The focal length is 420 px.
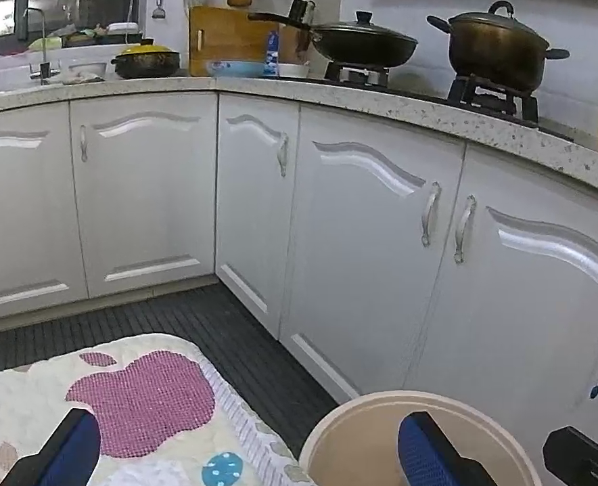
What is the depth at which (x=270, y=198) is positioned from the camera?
1.108m

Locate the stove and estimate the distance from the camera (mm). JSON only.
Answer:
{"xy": [489, 89], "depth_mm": 788}

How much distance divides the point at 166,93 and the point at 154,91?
39 mm

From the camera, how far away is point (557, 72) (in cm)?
88.1

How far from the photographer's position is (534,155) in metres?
0.475

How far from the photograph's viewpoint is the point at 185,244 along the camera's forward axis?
4.643 feet

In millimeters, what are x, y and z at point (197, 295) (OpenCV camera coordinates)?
(-363, 184, 1450)

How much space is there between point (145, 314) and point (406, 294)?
91.8 cm

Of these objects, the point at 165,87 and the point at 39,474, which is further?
the point at 165,87

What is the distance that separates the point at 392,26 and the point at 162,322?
51.52 inches

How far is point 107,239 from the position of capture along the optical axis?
1244mm

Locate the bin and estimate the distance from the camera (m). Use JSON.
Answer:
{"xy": [350, 450], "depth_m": 0.446}

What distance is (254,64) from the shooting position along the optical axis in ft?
4.130

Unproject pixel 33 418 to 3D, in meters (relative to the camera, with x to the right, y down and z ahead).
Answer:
(-0.220, 0.140, 0.272)

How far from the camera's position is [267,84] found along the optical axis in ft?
3.236

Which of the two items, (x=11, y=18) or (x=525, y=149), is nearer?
(x=525, y=149)

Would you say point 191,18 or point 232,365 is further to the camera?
point 191,18

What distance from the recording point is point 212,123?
1.302 meters

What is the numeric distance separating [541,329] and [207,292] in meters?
1.181
